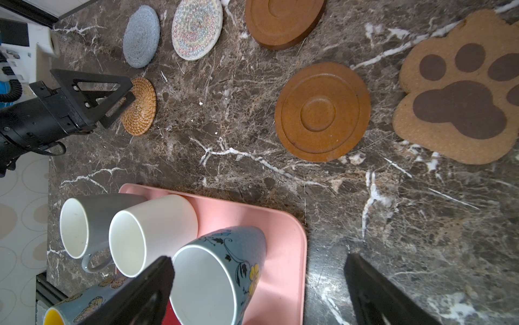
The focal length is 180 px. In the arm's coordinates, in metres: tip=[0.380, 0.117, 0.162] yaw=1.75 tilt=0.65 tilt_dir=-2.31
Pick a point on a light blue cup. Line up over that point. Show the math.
Light blue cup: pixel (220, 293)
Going straight down, the gripper lands at: (307, 206)
Offset right in the picture ≈ -0.086 m
Offset up in the picture ≈ -0.086 m
Picture right, in the arm's axes = (cos(yaw), sin(yaw)) = (cos(1.75), sin(1.75)) = (-0.178, 0.984)
Picture up, in the arm's axes = (-sin(yaw), cos(yaw)) = (-0.984, -0.178)
Move = offset right * picture right + offset up * picture up = -0.086 * (-0.178, 0.984) + (-0.086) * (-0.984, -0.178) = (0.100, -0.069) m
Target = tip + move = (0.380, 0.117) + (0.100, -0.069) = (0.480, 0.048) m
Distance to move = sqrt(0.100^2 + (-0.069)^2) = 0.121 m
Lined up to begin with (within 0.02 m)? 0.121 >= 0.02, so no
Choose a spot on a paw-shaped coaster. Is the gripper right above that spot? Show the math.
Paw-shaped coaster: pixel (456, 114)
Going straight down, the gripper lands at: (307, 206)
Offset right in the picture ≈ 0.141 m
Offset up in the picture ≈ 0.091 m
Picture right, in the arm's axes = (cos(yaw), sin(yaw)) = (cos(1.75), sin(1.75)) = (-0.178, 0.984)
Picture up, in the arm's axes = (-sin(yaw), cos(yaw)) = (-0.984, -0.178)
Move = offset right * picture right + offset up * picture up = 0.141 * (-0.178, 0.984) + 0.091 * (-0.984, -0.178) = (-0.115, 0.123) m
Target = tip + move = (0.380, 0.117) + (-0.115, 0.123) = (0.265, 0.240) m
Distance to move = sqrt((-0.115)^2 + 0.123^2) = 0.168 m
Lined up (within 0.02 m)? 0.168 >= 0.02, so no
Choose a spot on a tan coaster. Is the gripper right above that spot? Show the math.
Tan coaster: pixel (137, 116)
Going straight down, the gripper lands at: (307, 206)
Offset right in the picture ≈ -0.323 m
Offset up in the picture ≈ 0.142 m
Picture right, in the arm's axes = (cos(yaw), sin(yaw)) = (cos(1.75), sin(1.75)) = (-0.178, 0.984)
Picture up, in the arm's axes = (-sin(yaw), cos(yaw)) = (-0.984, -0.178)
Move = offset right * picture right + offset up * picture up = -0.323 * (-0.178, 0.984) + 0.142 * (-0.984, -0.178) = (-0.082, -0.343) m
Target = tip + move = (0.380, 0.117) + (-0.082, -0.343) = (0.298, -0.226) m
Distance to move = sqrt((-0.082)^2 + (-0.343)^2) = 0.353 m
Lined up (within 0.02 m)? 0.353 >= 0.02, so no
